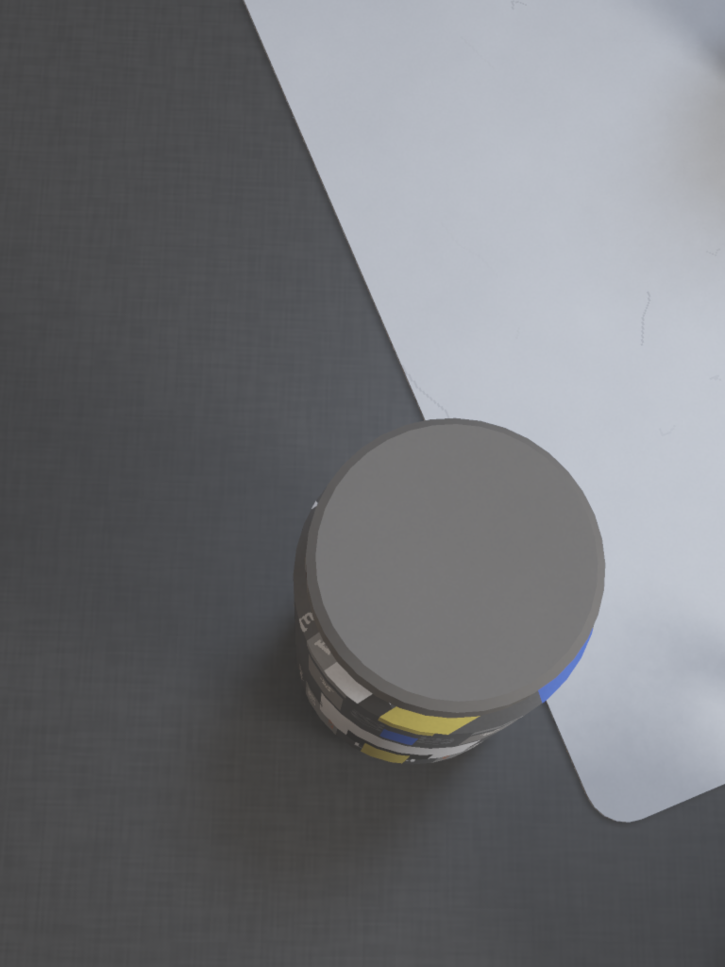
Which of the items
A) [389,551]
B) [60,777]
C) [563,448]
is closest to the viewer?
[389,551]

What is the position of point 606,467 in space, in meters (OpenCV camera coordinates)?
(0.074, -0.005, 0.399)

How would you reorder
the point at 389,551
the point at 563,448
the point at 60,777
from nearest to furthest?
1. the point at 389,551
2. the point at 60,777
3. the point at 563,448

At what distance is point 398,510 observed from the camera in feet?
0.876

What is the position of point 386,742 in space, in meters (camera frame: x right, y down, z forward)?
(0.006, 0.063, 0.318)

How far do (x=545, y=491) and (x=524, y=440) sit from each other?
0.47 inches

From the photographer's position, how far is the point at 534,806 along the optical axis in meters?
0.373

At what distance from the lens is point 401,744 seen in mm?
312

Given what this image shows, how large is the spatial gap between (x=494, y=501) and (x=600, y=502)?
5.34 inches

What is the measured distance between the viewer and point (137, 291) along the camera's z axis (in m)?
0.411

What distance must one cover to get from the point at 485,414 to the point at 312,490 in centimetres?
5.8

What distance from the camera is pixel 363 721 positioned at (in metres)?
0.296

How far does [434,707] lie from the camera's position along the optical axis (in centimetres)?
25.8

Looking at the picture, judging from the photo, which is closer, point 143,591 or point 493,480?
point 493,480

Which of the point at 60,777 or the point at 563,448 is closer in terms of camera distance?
the point at 60,777

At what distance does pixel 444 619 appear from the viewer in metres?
0.261

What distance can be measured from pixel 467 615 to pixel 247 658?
0.133 m

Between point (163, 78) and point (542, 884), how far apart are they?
0.279 meters

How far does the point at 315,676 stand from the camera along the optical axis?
304mm

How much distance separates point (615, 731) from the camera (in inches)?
14.87

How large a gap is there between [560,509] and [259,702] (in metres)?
0.142

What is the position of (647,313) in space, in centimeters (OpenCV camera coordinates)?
(9.0, -5.4, 41.4)

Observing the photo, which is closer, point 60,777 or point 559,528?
point 559,528
